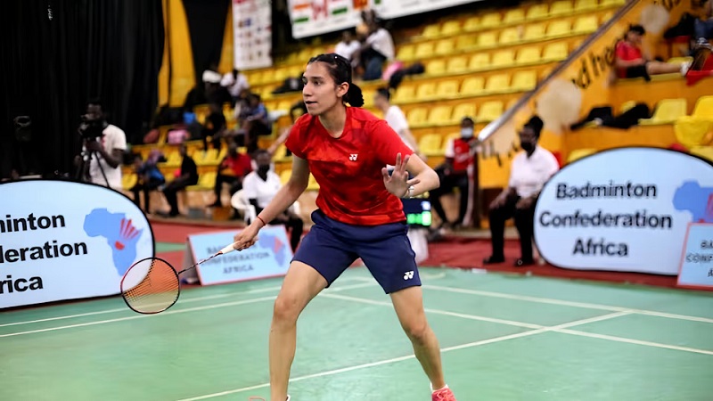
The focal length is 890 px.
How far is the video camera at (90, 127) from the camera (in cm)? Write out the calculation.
Endpoints: (79, 127), (105, 127)
Physical span ≈ 28.3 cm
Span in pixels = 105 − 79 = 26 px
Depth = focal length × physical span / span in pixels = 890 × 28.3 / 26 = 968.7 cm
